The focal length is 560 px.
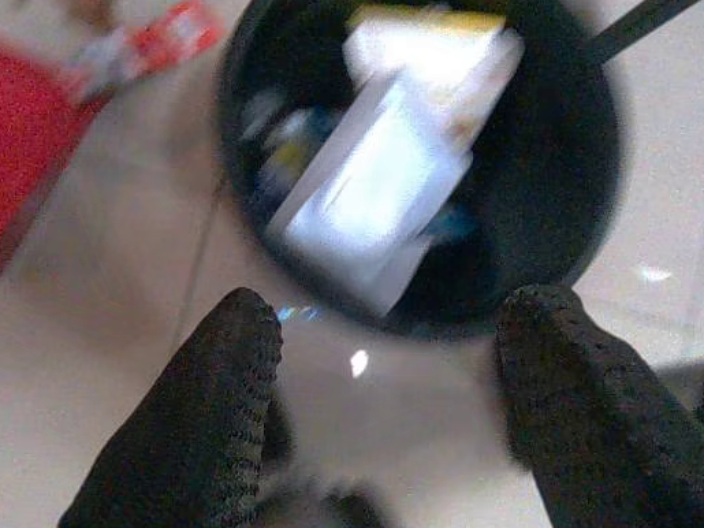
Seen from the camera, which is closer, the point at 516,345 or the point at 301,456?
the point at 516,345

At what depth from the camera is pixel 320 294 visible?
32.9 cm

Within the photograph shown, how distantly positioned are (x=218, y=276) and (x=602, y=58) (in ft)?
1.085

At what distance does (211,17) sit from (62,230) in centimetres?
22.3

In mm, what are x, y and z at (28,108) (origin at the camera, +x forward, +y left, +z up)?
(434, 255, 122)

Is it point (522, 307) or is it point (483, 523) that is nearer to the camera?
point (522, 307)

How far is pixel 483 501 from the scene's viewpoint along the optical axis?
1.669 ft

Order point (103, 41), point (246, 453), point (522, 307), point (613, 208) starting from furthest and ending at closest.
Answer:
point (103, 41) > point (613, 208) > point (522, 307) > point (246, 453)

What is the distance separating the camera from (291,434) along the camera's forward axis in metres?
0.484

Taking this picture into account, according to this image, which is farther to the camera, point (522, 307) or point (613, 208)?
point (613, 208)

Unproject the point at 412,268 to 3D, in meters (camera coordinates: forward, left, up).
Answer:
(0.430, -0.046, -0.005)

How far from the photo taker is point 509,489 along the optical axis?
51.4 centimetres

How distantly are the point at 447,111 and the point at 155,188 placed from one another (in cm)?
24.8

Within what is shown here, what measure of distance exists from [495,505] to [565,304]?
0.487 m

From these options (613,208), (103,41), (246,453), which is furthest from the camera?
(103,41)

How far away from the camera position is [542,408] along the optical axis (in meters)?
0.084

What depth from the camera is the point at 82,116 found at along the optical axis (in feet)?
1.470

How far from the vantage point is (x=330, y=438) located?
0.487 meters

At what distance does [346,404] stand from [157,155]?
0.270 m

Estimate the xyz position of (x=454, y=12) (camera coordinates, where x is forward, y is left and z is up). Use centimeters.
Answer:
(38.6, -7.0, 17.3)

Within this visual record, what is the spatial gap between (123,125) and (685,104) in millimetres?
544

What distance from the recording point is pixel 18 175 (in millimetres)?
443

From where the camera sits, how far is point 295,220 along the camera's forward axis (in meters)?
0.371
